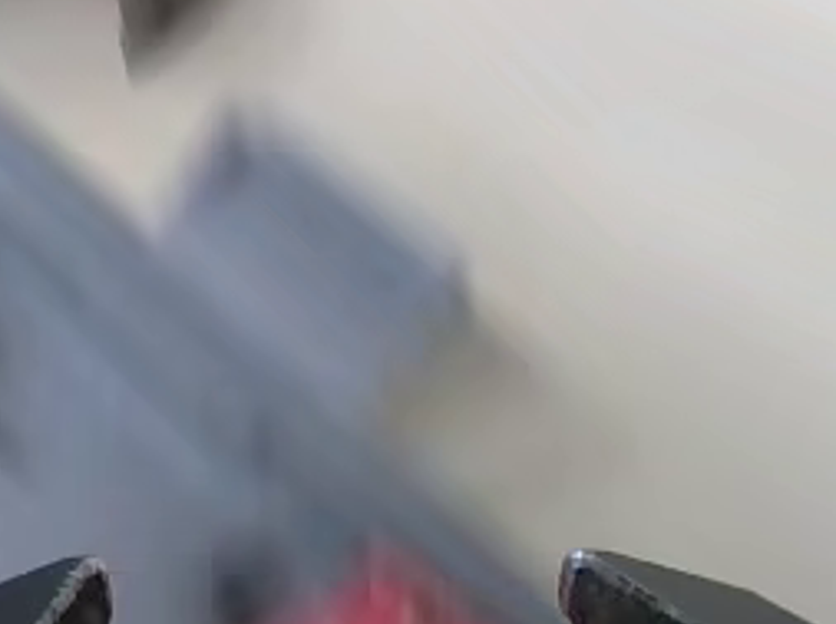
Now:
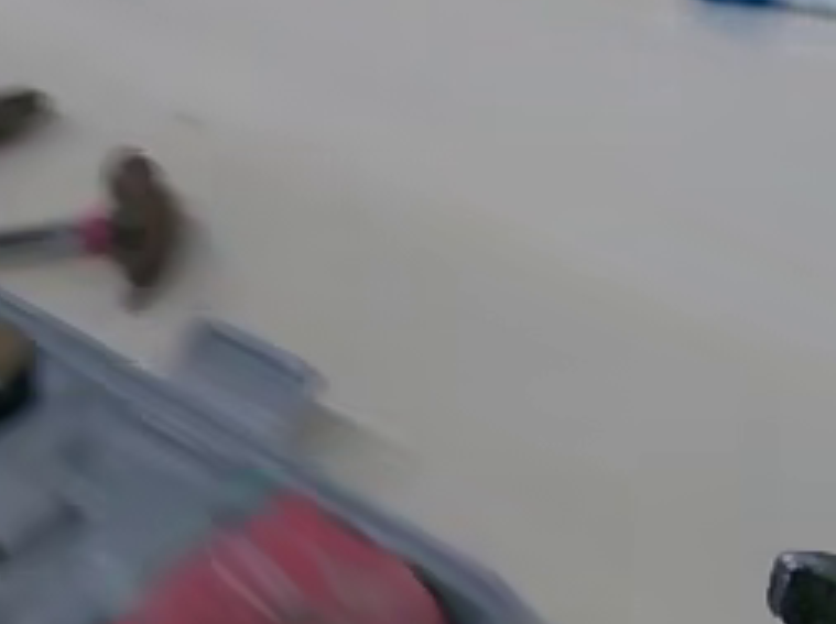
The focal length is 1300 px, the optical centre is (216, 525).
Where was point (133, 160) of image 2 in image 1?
out of view
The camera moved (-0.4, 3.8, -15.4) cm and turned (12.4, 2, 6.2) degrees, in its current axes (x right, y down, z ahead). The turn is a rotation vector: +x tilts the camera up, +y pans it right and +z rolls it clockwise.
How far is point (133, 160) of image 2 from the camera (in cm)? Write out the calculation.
Match in image 1: out of view, so can't triangulate
Depth ≈ 43.0 cm
